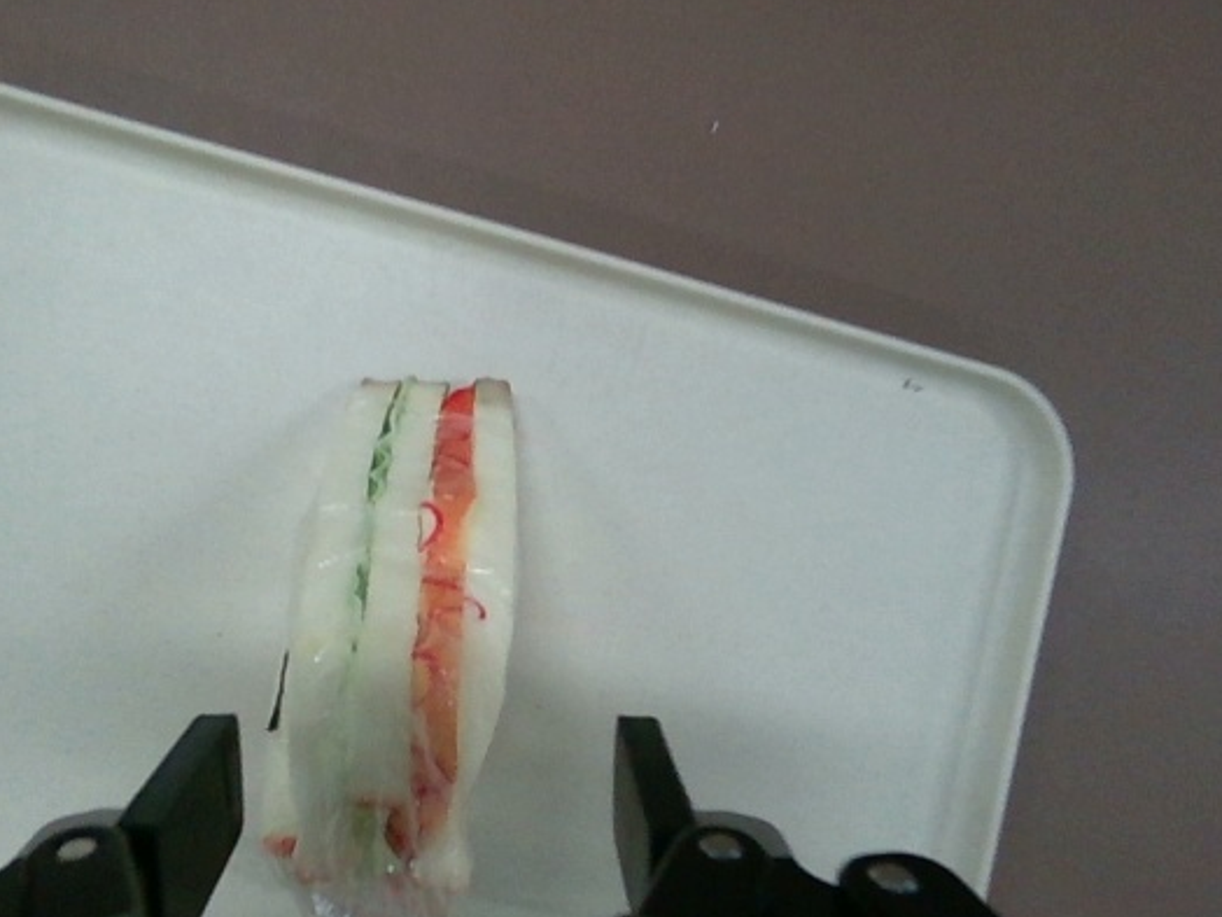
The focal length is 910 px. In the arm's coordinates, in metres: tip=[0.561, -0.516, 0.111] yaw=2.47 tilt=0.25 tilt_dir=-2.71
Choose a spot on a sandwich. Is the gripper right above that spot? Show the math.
Sandwich: pixel (404, 635)
Going straight down, the gripper lands at: (428, 717)
Error right in the image: about -0.004 m
Error up in the image: about 0.017 m
Image right, in the arm's axes = (cos(yaw), sin(yaw)) = (cos(2.47), sin(2.47)) = (-0.783, 0.622)
Image up, in the arm's axes = (-sin(yaw), cos(yaw)) = (-0.622, -0.783)
Move = error right * image right + error up * image up = -0.004 * (-0.783, 0.622) + 0.017 * (-0.622, -0.783) = (-0.007, -0.016) m
New position = tip + move = (0.561, -0.516) + (-0.007, -0.016) = (0.554, -0.532) m
Length of the move = sqrt((-0.007)^2 + (-0.016)^2) = 0.017 m
Lined up (within 0.02 m)? 0.017 < 0.02, so yes
